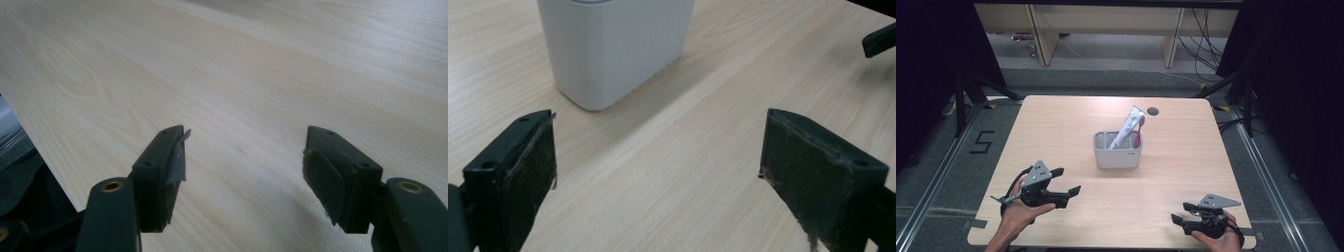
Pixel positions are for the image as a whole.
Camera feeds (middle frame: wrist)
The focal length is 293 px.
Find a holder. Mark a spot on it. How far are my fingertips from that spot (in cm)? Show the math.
Where the fingertips would meet: at (661, 124), depth ~ 11.4 cm
Holder: at (621, 25), depth ~ 21.2 cm
Forward = object depth - fingertip depth = 21.2 - 11.4 = 9.8 cm
Right of the fingertips ~ -2.1 cm
Down from the fingertips ~ -6.6 cm
Straight-line distance = sqrt(forward**2 + right**2 + down**2) = sqrt(9.8**2 + (-2.1)**2 + (-6.6)**2) = 12.0 cm
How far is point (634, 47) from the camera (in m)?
0.24
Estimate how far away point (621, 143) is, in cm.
24.9
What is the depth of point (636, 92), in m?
0.29
